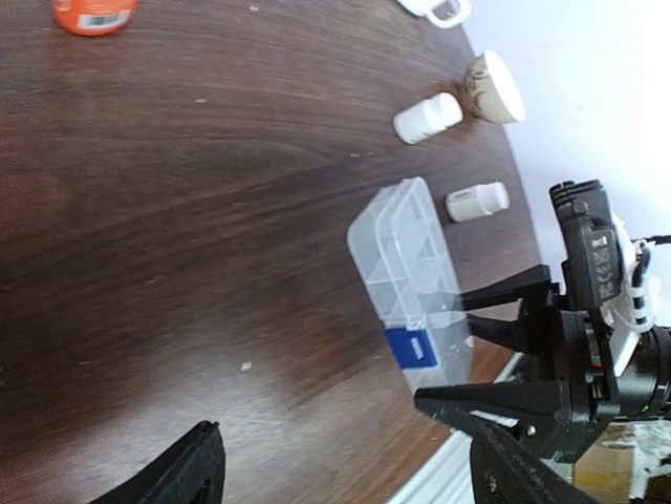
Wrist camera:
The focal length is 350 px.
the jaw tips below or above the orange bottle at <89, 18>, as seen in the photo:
below
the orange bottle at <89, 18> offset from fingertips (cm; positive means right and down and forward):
[-14.4, -15.7, 10.7]
